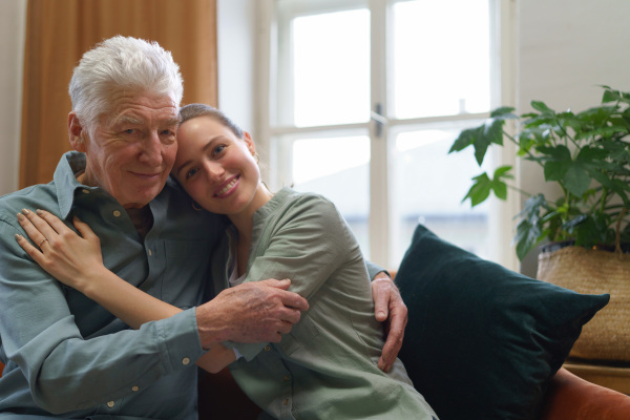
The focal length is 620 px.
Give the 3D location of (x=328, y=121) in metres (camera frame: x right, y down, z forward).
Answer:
(0.06, -0.42, 2.94)

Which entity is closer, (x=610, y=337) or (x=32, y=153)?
(x=610, y=337)

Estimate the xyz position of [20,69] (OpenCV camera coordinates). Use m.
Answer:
(-1.30, -0.62, 2.75)

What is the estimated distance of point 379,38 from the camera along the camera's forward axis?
2.79 meters

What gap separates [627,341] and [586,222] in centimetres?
37

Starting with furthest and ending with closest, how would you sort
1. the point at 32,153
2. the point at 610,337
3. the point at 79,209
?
the point at 32,153 → the point at 610,337 → the point at 79,209

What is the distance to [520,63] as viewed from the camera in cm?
231

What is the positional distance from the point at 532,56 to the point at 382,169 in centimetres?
78

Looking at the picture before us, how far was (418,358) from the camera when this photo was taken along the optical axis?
1.50m

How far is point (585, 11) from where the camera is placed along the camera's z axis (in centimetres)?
225

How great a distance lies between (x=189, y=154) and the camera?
1.47 m

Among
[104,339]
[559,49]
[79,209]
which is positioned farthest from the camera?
[559,49]

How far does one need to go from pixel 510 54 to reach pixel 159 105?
1762 millimetres

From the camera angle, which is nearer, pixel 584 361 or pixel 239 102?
pixel 584 361

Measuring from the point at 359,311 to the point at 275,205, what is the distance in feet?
1.03

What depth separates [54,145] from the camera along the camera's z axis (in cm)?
263

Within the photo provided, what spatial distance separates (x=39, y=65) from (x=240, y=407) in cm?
179

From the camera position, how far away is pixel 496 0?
8.84 feet

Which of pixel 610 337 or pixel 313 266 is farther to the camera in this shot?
pixel 610 337

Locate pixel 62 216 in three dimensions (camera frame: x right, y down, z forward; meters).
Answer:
(-0.55, 0.01, 1.35)

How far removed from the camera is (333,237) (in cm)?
136

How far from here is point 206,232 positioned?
1591mm

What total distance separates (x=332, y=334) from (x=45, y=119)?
6.09 ft
